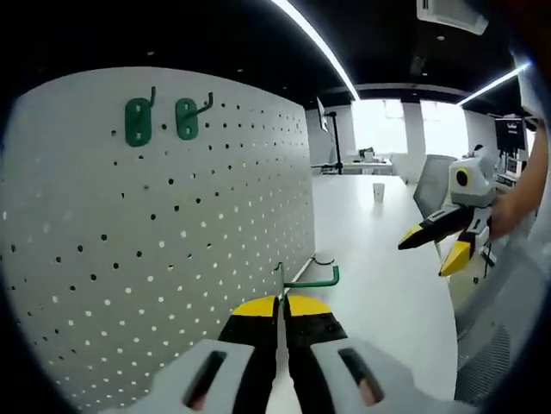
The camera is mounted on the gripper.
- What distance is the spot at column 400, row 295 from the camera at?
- 270 mm
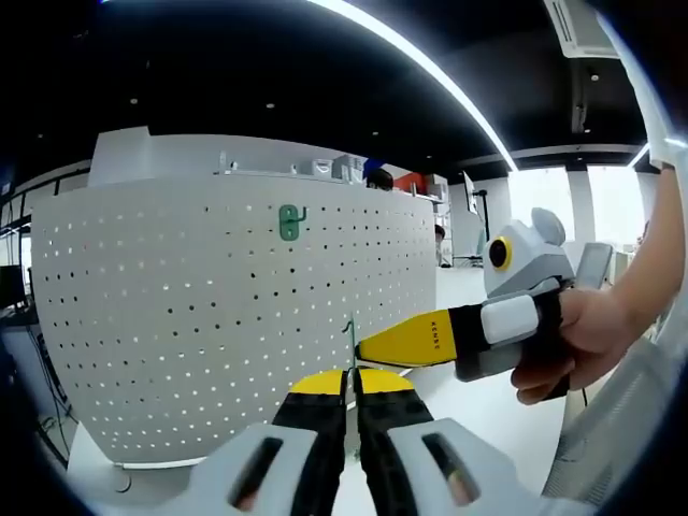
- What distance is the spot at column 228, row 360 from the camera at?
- 224 mm
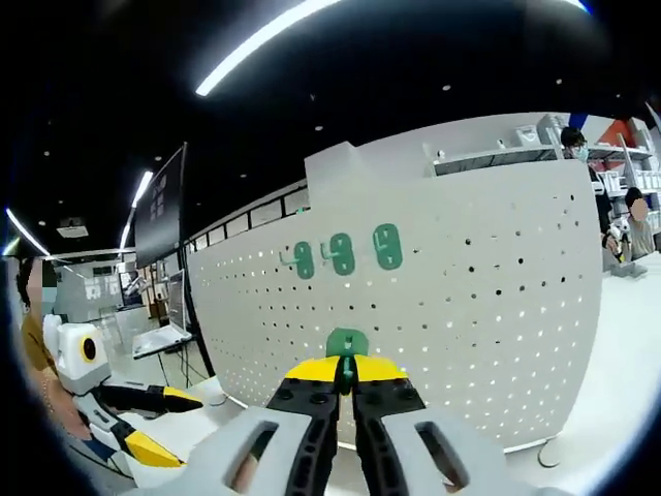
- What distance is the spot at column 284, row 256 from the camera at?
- 274 mm
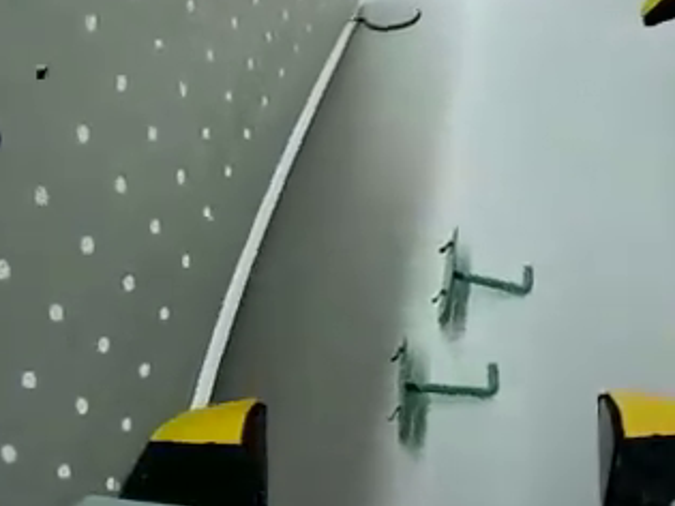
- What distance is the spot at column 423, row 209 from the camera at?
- 239 mm
